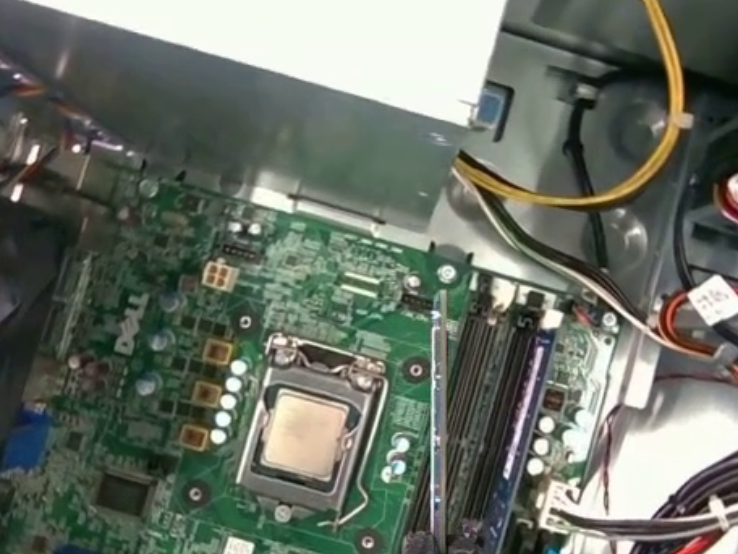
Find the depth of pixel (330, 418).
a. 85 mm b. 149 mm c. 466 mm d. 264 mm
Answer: d. 264 mm
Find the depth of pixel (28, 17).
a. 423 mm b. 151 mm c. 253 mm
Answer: b. 151 mm
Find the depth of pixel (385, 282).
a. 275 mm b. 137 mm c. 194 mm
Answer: a. 275 mm
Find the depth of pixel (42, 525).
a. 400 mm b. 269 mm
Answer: b. 269 mm
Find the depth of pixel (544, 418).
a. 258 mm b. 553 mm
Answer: a. 258 mm
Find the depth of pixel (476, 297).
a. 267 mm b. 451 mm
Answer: a. 267 mm
